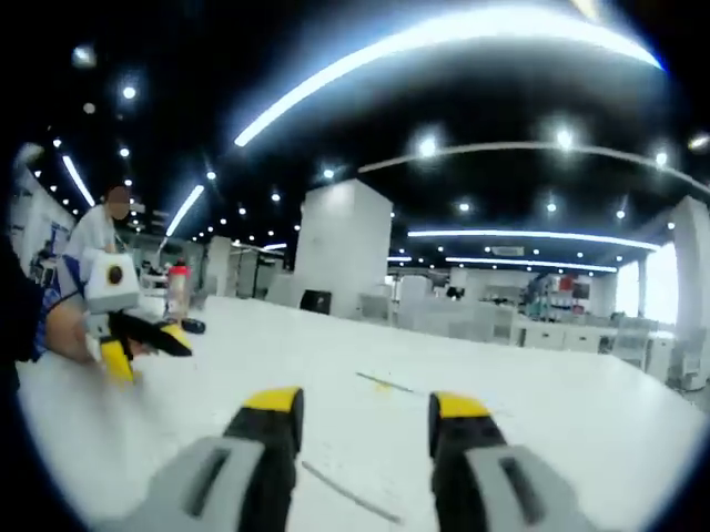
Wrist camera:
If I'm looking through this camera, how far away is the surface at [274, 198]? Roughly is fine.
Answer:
411 centimeters
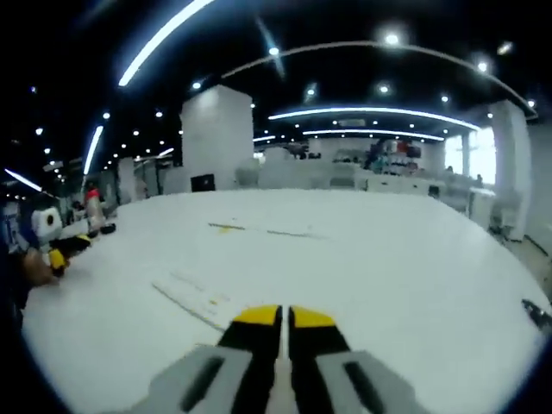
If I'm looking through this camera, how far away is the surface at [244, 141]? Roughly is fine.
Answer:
324 centimeters
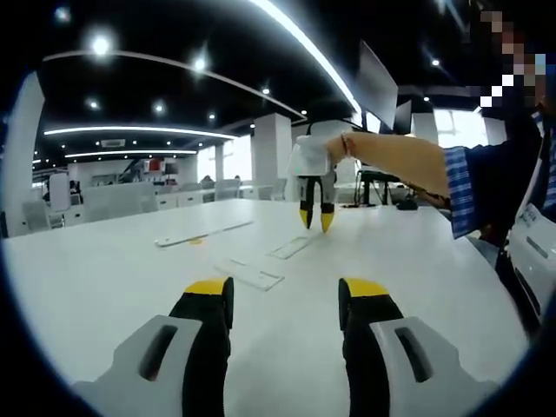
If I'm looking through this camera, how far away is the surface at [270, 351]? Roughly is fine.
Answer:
11 centimeters
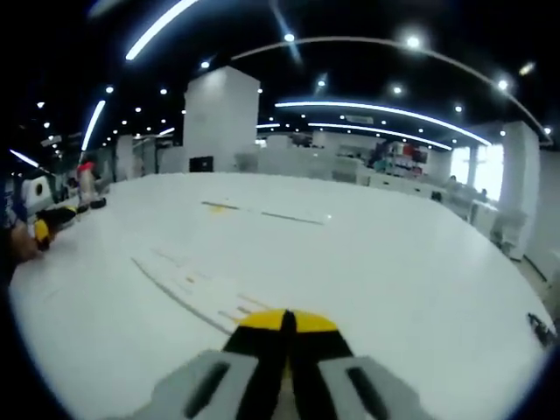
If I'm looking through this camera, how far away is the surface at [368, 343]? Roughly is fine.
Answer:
10 centimeters
